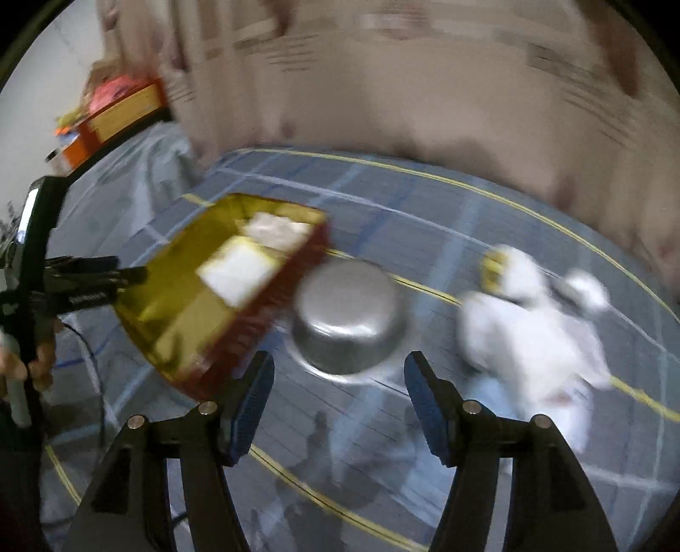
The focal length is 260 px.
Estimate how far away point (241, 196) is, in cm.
33.9
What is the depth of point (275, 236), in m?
0.252
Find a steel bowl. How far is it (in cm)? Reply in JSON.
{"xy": [350, 326], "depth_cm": 20.1}
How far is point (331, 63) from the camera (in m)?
0.325
